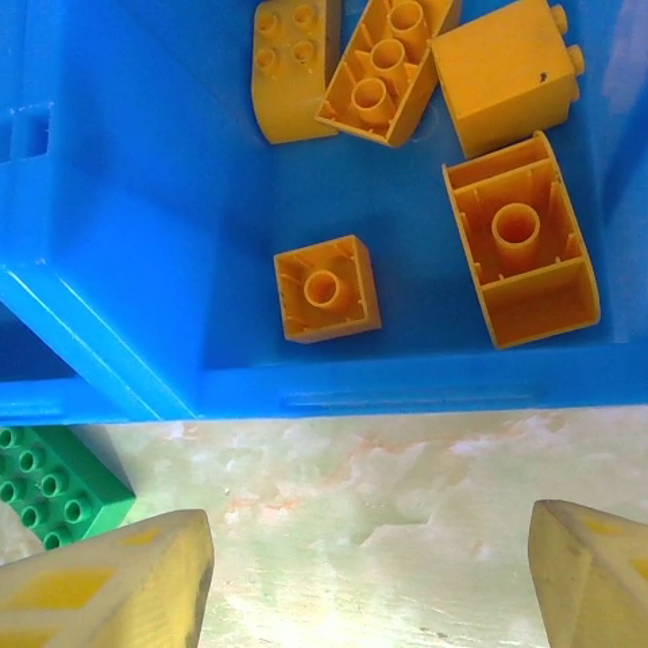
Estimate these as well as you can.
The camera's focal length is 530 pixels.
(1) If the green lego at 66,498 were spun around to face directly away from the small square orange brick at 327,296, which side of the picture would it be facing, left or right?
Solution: left
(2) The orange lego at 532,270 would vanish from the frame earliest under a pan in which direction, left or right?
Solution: left
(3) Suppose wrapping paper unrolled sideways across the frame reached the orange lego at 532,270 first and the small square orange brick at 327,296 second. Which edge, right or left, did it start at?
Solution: right
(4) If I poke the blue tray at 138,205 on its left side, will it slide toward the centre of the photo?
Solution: yes
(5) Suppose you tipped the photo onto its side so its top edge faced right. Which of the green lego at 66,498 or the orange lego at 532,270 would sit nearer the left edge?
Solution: the green lego
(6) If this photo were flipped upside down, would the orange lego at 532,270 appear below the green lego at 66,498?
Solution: yes
